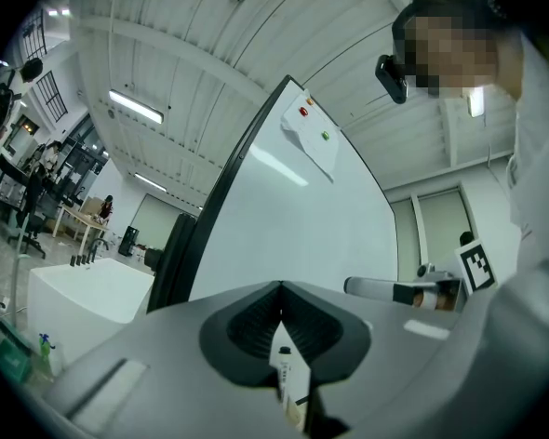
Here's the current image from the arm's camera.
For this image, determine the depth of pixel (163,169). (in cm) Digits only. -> 298.8
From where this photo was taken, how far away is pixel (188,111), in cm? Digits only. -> 145.5
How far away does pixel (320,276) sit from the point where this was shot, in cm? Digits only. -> 23.9
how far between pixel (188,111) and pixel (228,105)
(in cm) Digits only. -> 64.4
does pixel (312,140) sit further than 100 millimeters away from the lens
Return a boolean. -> True
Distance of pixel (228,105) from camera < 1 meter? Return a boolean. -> False
